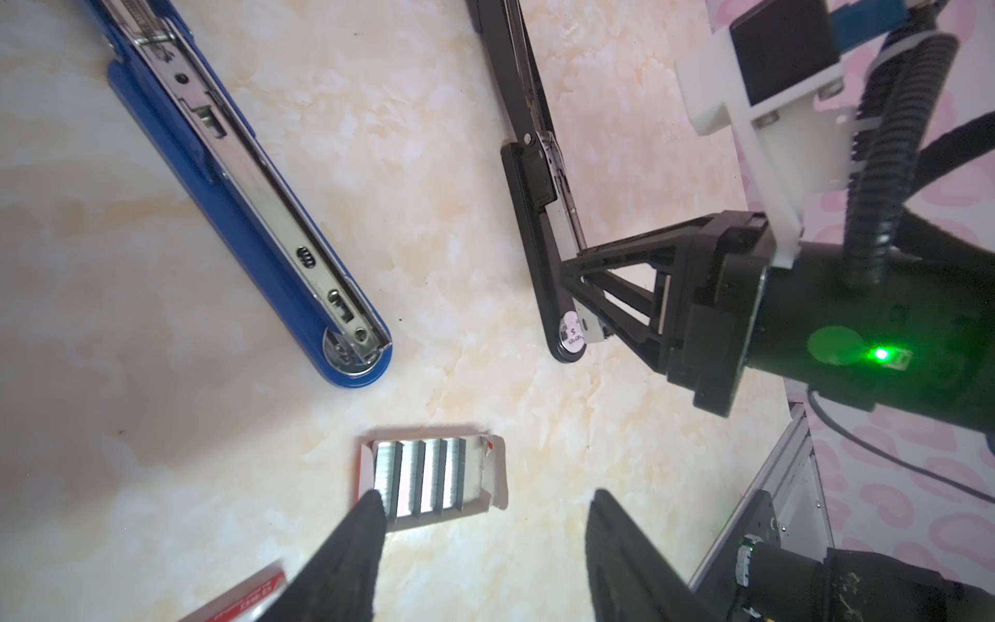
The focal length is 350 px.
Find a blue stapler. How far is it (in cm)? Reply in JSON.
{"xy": [164, 81], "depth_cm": 12.3}
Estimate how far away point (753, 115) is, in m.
0.132
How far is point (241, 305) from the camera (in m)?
0.151
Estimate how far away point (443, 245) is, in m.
0.212
